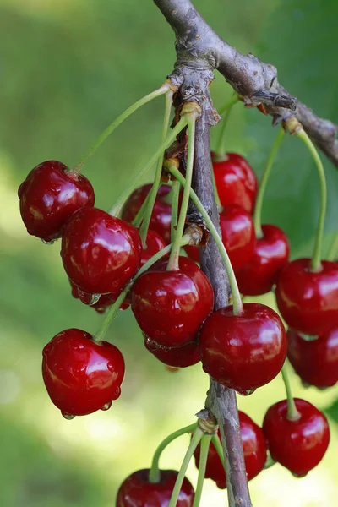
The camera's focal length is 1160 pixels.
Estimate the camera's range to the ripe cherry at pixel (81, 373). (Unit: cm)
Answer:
~29.7 cm
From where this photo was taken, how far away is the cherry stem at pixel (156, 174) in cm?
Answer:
~30.5 cm
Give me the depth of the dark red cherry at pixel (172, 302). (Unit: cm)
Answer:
~28.7 cm
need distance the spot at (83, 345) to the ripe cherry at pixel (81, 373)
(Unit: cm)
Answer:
~0.8 cm
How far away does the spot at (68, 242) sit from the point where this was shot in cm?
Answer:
~29.1 cm
